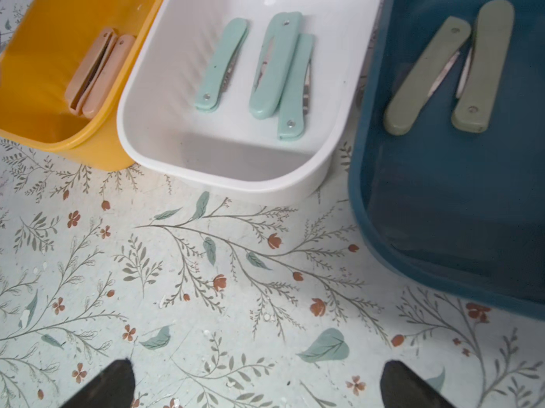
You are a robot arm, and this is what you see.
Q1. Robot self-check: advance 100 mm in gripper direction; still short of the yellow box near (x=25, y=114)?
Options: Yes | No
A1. Yes

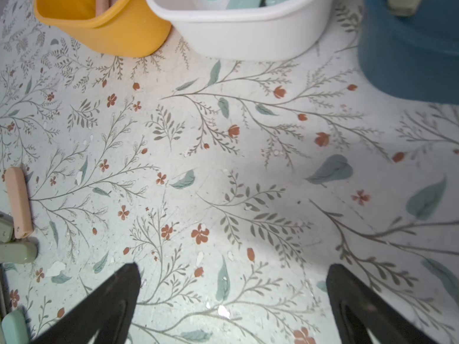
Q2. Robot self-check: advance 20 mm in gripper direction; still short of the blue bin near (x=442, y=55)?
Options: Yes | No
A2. Yes

